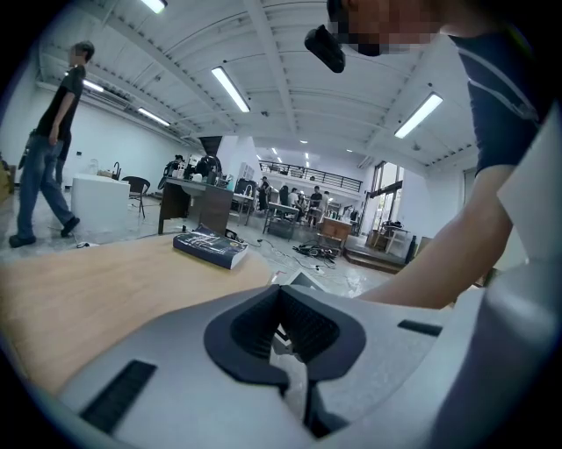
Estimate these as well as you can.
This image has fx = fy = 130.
Point (285, 119) appears at a camera distance of 280 centimeters.
Measured from the camera, point (320, 171) is 445 centimeters away.
Measured point to point, point (320, 171) and point (275, 226) are 271 centimeters apart.
